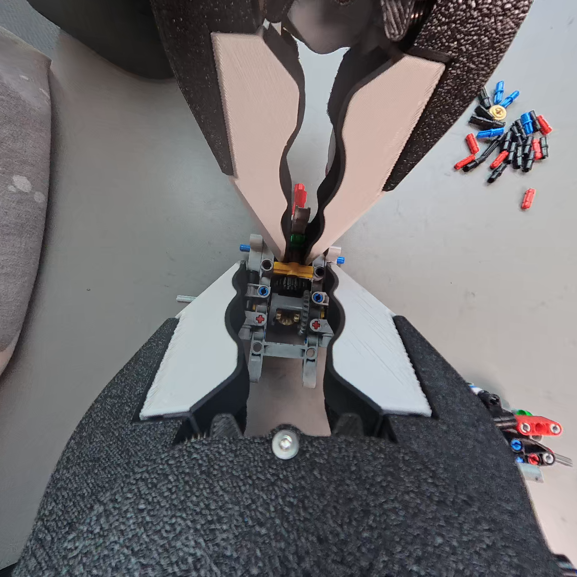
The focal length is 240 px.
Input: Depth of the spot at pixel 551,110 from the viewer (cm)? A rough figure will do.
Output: 19 cm
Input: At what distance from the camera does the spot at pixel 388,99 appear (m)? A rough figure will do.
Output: 0.07 m
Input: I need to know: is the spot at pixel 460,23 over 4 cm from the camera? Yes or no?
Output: yes
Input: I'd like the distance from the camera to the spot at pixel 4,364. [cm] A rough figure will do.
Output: 15 cm
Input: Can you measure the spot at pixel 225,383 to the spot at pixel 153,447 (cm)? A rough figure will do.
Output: 2 cm
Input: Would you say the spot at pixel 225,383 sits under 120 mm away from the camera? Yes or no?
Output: yes
